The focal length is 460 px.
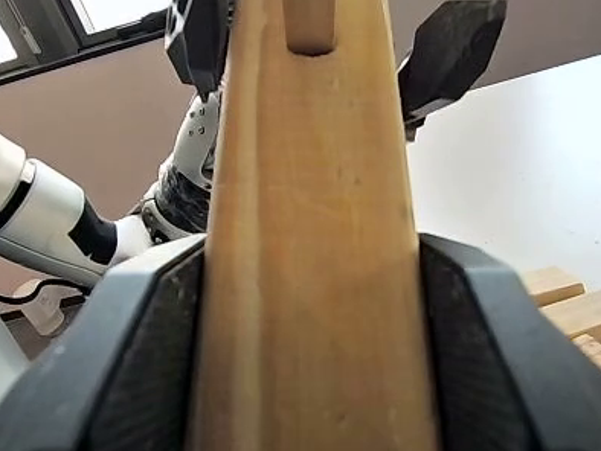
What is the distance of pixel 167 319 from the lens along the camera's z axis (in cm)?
7.4

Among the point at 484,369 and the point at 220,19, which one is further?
the point at 220,19

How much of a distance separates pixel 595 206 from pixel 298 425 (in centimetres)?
47.5

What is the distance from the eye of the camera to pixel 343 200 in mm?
92

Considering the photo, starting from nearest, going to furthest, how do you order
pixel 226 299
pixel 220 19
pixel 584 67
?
pixel 226 299 → pixel 220 19 → pixel 584 67

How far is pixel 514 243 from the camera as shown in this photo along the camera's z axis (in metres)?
0.44

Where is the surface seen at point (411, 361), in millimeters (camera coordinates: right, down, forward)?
(19, 23, 78)

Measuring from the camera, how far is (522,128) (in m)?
0.63

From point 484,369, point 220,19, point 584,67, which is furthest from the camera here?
point 584,67

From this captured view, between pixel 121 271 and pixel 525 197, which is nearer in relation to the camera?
pixel 121 271

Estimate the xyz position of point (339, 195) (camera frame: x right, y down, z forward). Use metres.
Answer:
(0.008, -0.006, 0.093)

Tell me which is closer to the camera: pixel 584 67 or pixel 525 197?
pixel 525 197

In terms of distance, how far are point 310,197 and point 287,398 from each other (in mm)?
38

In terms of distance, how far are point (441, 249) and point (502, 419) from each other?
34 mm

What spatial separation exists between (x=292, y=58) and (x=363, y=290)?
0.06 m

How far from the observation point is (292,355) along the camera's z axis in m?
0.08

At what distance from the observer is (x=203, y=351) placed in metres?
0.08

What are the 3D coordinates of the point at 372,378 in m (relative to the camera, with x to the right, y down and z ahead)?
(0.012, 0.025, 0.076)

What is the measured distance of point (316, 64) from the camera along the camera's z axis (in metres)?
0.11

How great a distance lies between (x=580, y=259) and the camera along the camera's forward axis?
392 mm

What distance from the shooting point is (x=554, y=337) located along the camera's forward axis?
6.0 centimetres

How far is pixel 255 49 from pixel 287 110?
1.9 centimetres
